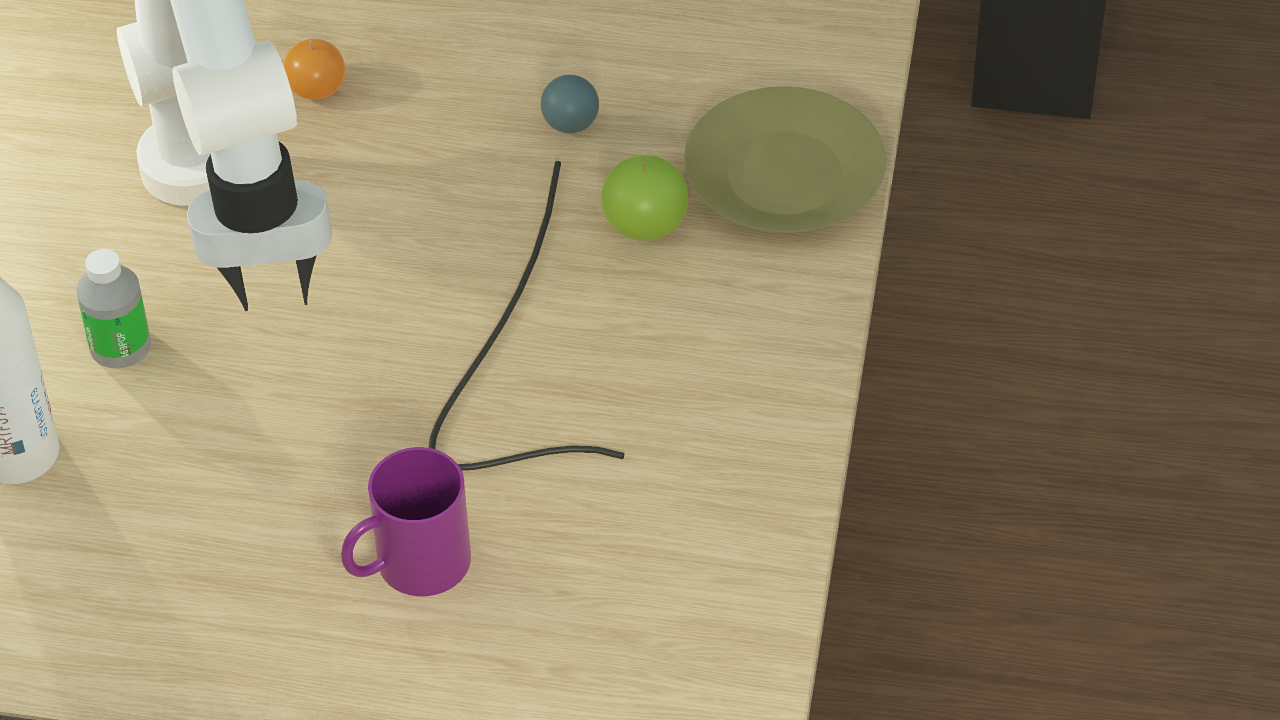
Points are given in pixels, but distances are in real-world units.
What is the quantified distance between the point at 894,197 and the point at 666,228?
0.971m

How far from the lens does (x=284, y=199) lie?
8.694 ft

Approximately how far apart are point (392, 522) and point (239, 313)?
0.373 metres

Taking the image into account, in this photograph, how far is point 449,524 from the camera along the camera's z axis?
2.655m

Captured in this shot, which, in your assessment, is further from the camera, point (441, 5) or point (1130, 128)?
point (1130, 128)

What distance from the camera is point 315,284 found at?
9.669 ft

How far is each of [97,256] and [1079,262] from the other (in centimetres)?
140.3

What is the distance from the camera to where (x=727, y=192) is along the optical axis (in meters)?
3.005

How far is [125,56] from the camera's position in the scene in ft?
9.578

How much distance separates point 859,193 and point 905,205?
87.6 cm

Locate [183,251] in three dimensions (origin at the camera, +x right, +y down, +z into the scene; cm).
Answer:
(-42.9, -10.2, 297.6)

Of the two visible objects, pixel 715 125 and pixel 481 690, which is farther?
pixel 715 125

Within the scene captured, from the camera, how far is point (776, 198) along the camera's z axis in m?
3.004

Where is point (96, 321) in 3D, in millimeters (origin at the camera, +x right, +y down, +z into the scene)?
(-487, -35, 2837)

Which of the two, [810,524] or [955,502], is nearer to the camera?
[810,524]

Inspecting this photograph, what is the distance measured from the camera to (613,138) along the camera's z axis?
120.60 inches

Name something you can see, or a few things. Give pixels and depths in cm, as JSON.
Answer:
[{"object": "mug", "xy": [415, 523], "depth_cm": 263.6}]

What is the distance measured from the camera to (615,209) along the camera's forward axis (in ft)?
9.624
